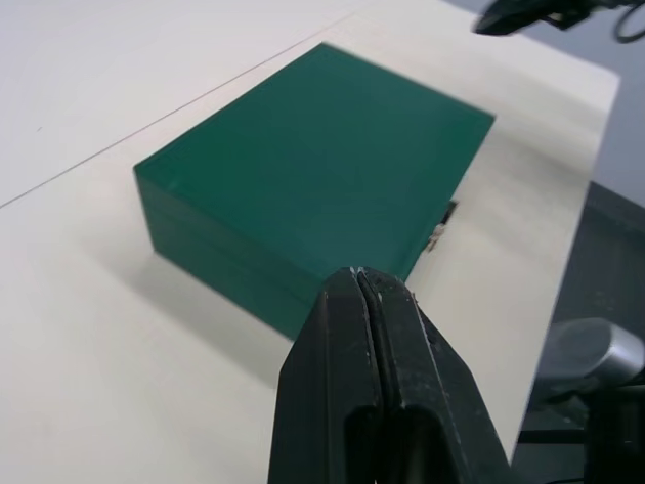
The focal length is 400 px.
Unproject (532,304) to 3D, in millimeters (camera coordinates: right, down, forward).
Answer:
(171, 51, 326)

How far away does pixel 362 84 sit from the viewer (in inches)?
12.73

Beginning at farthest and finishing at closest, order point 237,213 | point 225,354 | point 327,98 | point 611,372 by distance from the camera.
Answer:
point 611,372 > point 327,98 > point 225,354 > point 237,213

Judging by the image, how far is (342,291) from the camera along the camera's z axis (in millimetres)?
75

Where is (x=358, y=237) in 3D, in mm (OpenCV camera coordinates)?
(20, -2, 225)

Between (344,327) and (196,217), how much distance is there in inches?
7.04

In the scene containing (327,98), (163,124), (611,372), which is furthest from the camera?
(611,372)

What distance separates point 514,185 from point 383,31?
0.313 meters

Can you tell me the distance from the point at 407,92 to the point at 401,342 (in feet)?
0.989

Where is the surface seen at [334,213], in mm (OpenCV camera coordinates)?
(7, -17, 232)

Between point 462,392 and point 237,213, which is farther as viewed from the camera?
point 237,213

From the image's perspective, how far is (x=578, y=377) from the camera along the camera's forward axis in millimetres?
456

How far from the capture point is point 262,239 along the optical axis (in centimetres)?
21.3

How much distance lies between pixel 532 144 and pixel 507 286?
21.8cm

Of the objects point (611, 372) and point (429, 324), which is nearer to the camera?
point (429, 324)

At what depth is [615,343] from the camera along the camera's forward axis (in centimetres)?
44.4

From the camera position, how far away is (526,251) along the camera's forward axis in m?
0.360

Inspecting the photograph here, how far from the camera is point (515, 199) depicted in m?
0.400

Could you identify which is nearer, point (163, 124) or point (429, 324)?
point (429, 324)

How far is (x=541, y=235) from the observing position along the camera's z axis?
0.375 meters

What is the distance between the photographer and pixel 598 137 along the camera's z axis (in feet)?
1.633

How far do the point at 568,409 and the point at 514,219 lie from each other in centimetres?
26.8

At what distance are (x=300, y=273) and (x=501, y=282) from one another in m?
0.202
